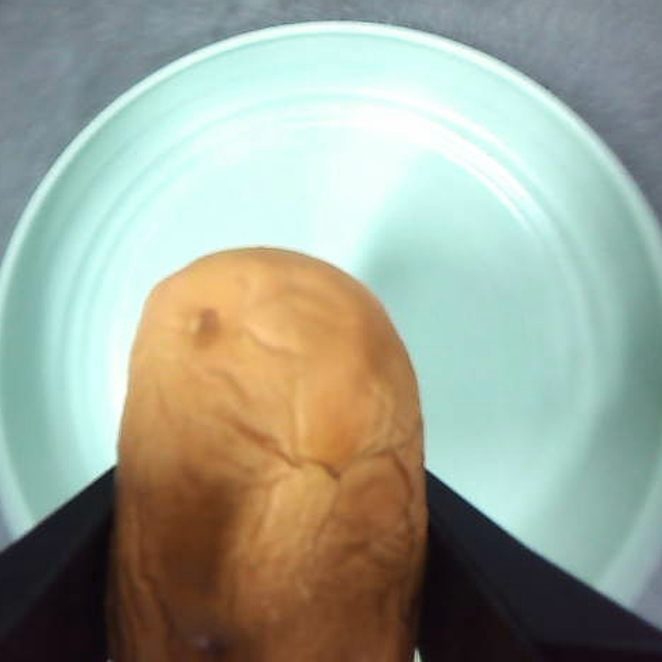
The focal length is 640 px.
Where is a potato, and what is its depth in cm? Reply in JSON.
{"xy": [270, 541], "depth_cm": 7.7}
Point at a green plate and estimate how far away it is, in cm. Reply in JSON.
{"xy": [388, 153], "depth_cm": 20.4}
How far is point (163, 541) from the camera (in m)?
0.081
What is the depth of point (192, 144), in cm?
21.1
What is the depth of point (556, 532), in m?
0.178
